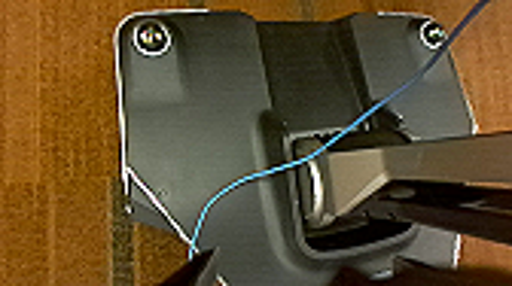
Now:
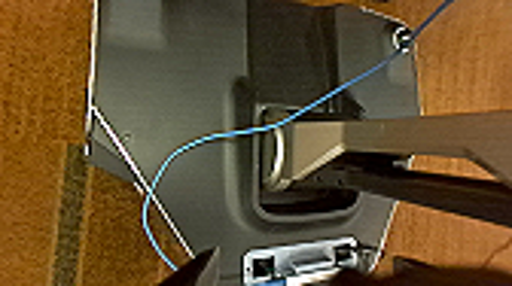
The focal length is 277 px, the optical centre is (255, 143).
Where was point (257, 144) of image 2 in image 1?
[293, 179]
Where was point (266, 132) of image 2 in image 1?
[300, 165]
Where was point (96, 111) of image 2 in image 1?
[132, 174]
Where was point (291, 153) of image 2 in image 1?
[330, 186]
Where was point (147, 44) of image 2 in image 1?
[169, 97]
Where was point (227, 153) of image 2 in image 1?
[263, 193]
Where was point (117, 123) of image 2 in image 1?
[152, 181]
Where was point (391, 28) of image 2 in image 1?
[416, 26]
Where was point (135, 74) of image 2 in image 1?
[162, 129]
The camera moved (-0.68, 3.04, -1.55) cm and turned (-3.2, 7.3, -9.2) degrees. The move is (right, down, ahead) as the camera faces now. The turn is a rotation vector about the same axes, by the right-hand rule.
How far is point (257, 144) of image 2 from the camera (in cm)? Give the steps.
Same point in image 1: (293, 179)
Lens distortion: small
Without the rotation = (293, 179) rotated by (3.2, -7.3, 9.2) degrees = (253, 166)
Parallax in y = 166 - 144 = 22 px
Pixels from centre = 166 - 143 = 23 px
Depth = (focal length * move down - pixels from centre * move ahead) / parallax = (277 * 3.04 - 23 * (-1.55)) / 22 = (842.08 - (-35.65)) / 22 = 877.73 / 22 = 39.9 cm
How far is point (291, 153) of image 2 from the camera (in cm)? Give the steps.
Same point in image 1: (330, 186)
Lens distortion: small
Without the rotation = (330, 186) rotated by (3.2, -7.3, 9.2) degrees = (287, 178)
Parallax in y = 178 - 153 = 25 px
Pixels from centre = 178 - 143 = 35 px
Depth = (focal length * move down - pixels from centre * move ahead) / parallax = (277 * 3.04 - 35 * (-1.55)) / 25 = (842.08 - (-54.25)) / 25 = 896.33 / 25 = 35.9 cm
